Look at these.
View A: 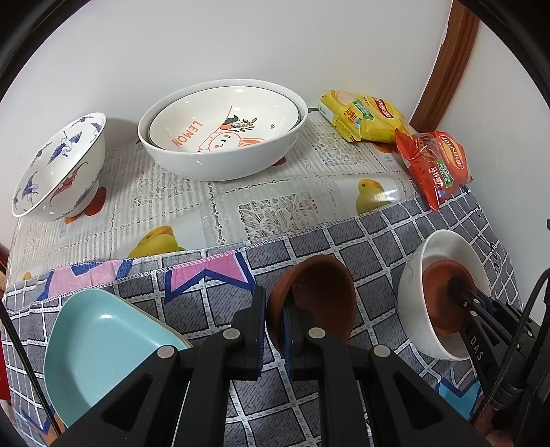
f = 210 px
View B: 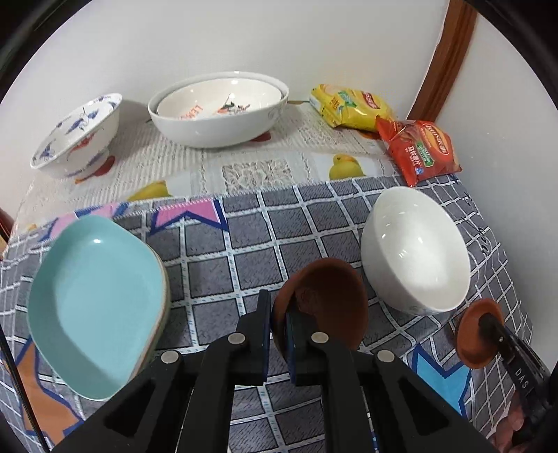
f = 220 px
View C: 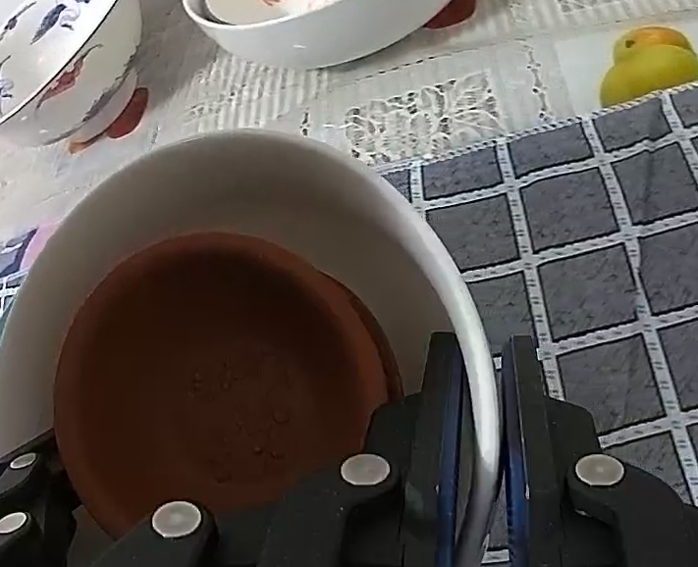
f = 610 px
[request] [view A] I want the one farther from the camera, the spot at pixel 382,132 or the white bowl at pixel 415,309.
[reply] The spot at pixel 382,132.
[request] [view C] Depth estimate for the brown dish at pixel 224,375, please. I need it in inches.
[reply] Roughly 5.4 in.
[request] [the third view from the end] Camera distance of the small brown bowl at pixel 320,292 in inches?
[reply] Roughly 5.2 in.
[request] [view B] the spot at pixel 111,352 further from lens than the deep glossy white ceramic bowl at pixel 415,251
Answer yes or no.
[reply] No.
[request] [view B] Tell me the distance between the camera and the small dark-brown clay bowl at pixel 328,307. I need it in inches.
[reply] Roughly 5.3 in.
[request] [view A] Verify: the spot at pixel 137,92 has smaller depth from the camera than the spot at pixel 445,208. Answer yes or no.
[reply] Yes.
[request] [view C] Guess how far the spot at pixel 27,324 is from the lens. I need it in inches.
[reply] Roughly 5.5 in.
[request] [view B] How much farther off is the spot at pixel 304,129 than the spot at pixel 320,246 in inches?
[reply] Roughly 4.1 in.
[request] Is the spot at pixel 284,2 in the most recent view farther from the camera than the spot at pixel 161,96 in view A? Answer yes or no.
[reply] Yes.
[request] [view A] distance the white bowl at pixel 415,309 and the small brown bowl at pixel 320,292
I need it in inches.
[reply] Roughly 3.1 in.
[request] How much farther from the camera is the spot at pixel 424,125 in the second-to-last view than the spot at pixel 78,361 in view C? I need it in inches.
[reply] 5.6 in.
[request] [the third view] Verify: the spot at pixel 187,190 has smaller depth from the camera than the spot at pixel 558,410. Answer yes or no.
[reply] No.
